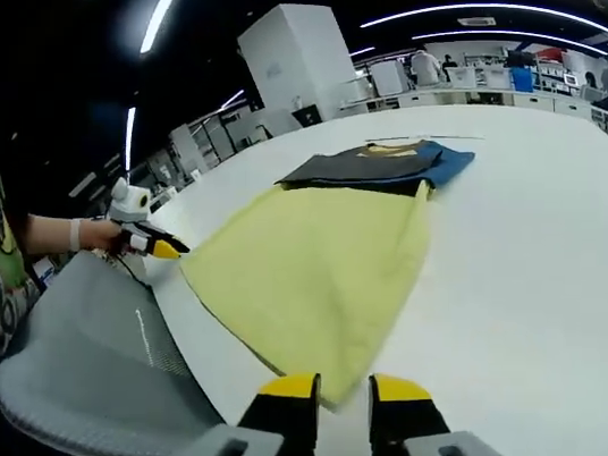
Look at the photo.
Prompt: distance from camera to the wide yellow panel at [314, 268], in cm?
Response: 21

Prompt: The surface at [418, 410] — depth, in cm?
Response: 6

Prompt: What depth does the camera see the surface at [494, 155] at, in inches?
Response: 11

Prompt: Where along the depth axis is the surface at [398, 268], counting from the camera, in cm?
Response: 17

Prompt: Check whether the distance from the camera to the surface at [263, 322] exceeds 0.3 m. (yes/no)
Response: no

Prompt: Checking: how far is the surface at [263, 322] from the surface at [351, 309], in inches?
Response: 3

